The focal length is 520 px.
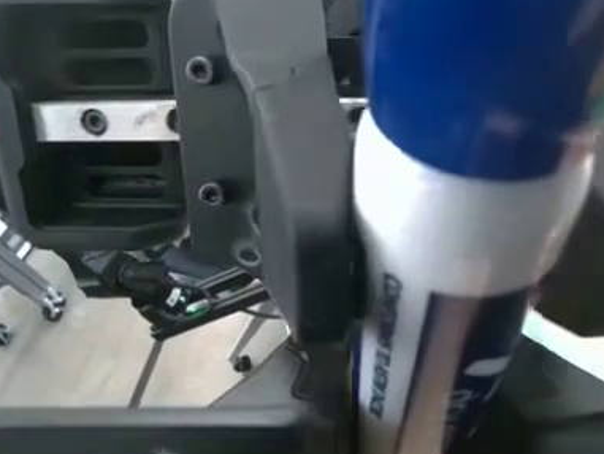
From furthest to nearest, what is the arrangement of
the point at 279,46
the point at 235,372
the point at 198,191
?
1. the point at 235,372
2. the point at 198,191
3. the point at 279,46

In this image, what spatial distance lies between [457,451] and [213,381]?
203.3 cm

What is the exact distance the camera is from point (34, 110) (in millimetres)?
124

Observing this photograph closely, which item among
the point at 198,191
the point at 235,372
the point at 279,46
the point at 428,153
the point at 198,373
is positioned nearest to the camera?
the point at 428,153

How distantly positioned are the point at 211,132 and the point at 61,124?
0.139 ft

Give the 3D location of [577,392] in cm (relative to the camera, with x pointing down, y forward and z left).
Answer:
(2.0, 5.9, -3.3)

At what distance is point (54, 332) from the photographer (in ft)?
10.493

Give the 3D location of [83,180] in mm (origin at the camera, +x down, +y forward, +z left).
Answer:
(-13, 141, 58)

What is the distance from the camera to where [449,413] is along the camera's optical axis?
2.53 inches

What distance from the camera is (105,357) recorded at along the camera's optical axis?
2.654m

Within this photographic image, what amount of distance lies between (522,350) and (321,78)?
48 millimetres

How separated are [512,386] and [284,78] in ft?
0.167

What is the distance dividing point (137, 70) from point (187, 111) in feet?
0.098

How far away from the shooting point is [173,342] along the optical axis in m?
2.371

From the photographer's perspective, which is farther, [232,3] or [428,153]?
[232,3]

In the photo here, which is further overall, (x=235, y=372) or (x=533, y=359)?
(x=235, y=372)

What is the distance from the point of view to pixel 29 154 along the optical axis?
0.126 metres

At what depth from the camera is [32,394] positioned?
2787mm

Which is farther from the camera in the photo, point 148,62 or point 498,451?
point 148,62

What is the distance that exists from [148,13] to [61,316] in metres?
3.563

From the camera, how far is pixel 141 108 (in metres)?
0.122

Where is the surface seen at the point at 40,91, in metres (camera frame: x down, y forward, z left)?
(-0.033, 0.126, 0.062)

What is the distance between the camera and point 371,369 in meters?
0.063
